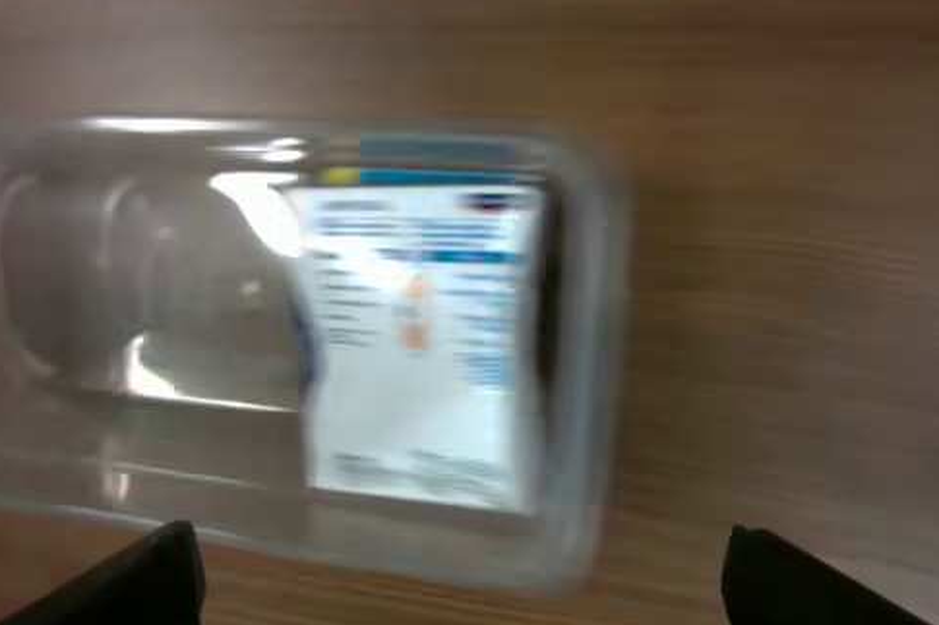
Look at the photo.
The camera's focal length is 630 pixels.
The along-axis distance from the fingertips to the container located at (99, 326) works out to 8.4 in.
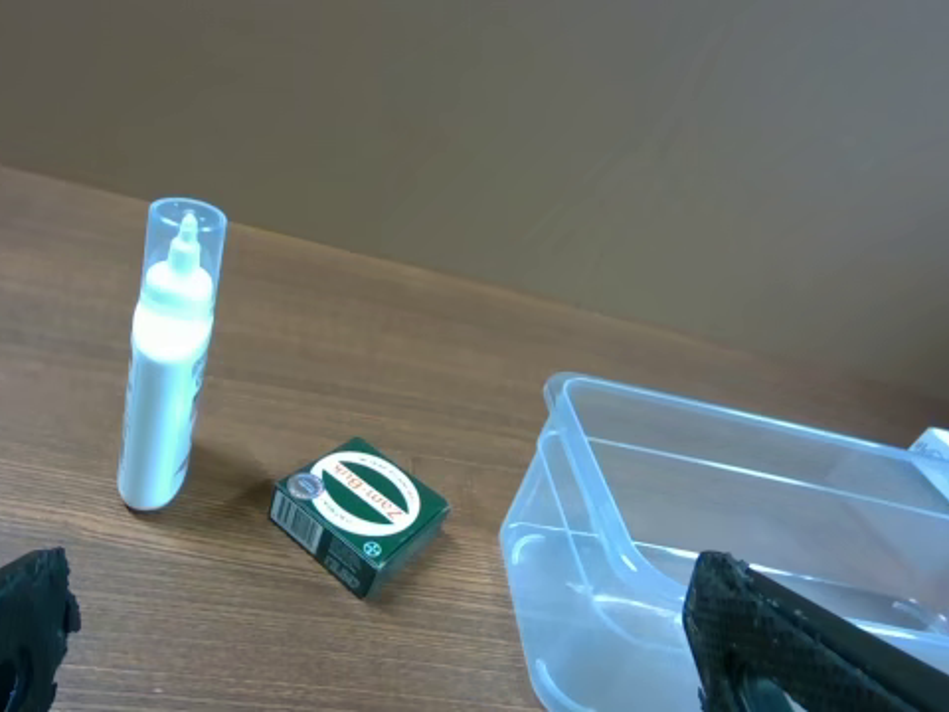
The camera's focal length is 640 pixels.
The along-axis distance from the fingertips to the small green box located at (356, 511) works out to 6.5 in.
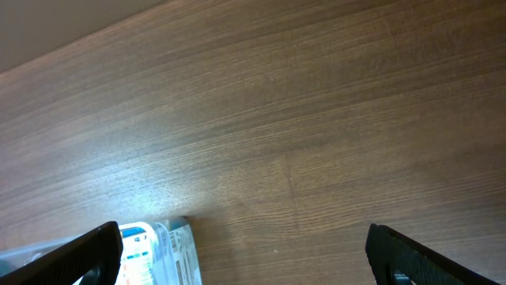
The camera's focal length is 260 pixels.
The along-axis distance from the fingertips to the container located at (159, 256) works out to 4.8 in.
